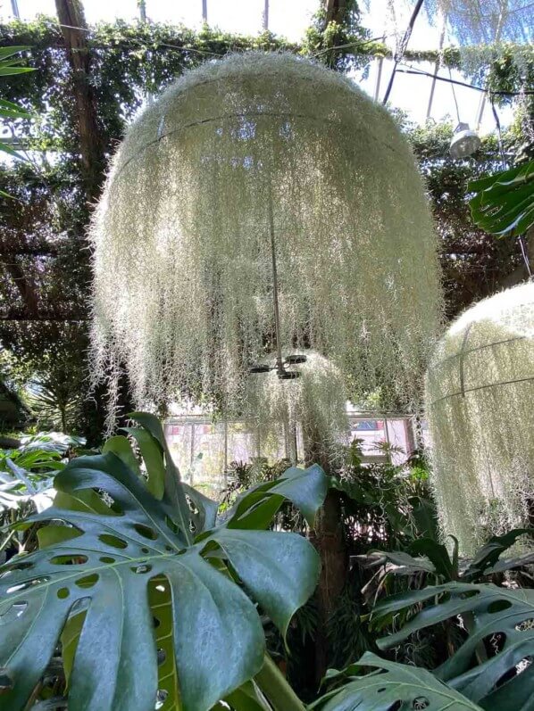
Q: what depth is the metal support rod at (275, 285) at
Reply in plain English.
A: Roughly 2.93 meters.
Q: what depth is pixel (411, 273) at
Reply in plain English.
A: Roughly 2.94 meters.
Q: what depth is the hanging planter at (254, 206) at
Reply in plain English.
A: Roughly 2.82 meters.
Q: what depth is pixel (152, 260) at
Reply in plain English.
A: Roughly 3.06 meters.
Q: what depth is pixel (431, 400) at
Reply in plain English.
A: Roughly 4.01 meters.
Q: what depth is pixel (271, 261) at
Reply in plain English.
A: Roughly 2.99 meters.
